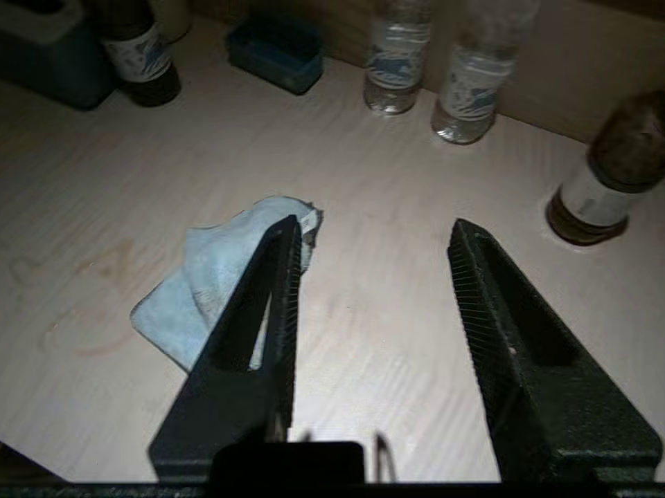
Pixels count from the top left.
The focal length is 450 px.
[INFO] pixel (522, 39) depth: 40 cm.
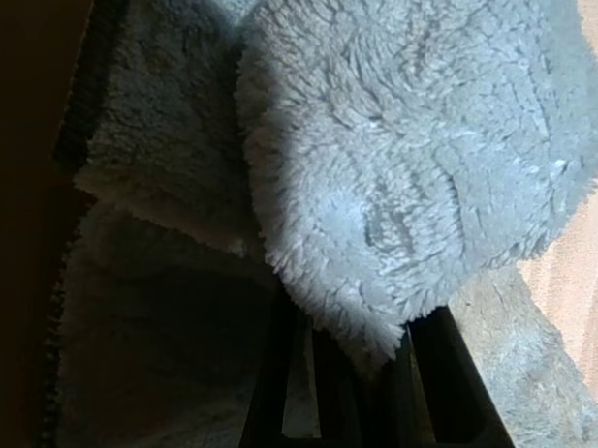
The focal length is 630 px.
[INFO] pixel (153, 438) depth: 13 cm.
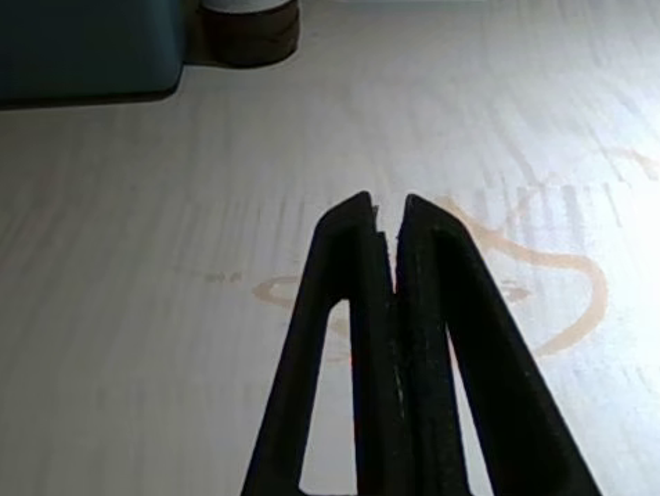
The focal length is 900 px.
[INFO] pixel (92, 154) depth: 52 cm.
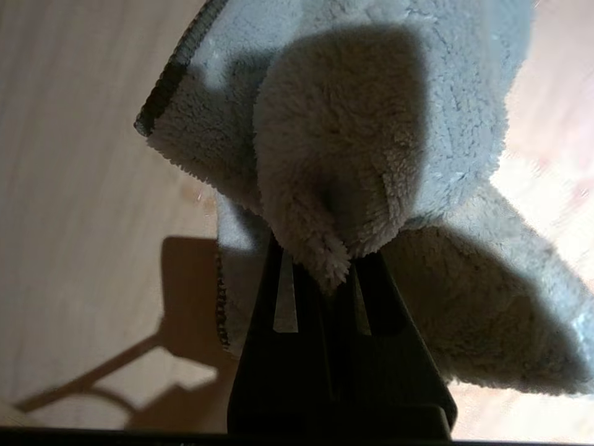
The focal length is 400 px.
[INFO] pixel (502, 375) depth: 14 cm.
